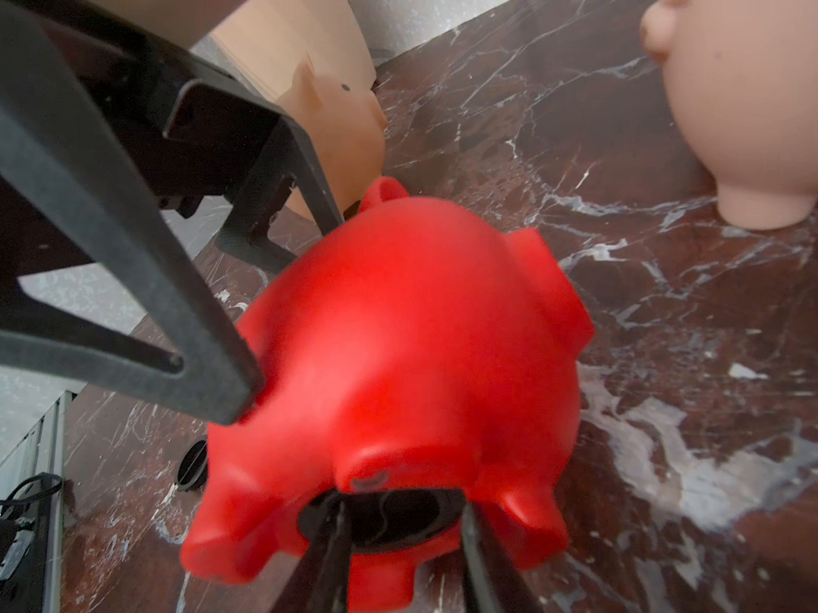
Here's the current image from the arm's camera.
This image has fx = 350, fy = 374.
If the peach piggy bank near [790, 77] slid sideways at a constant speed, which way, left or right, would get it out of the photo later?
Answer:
left
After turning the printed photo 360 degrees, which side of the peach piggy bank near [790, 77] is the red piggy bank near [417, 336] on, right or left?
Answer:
left
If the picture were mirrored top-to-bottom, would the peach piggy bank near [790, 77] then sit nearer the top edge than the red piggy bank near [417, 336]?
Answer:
no
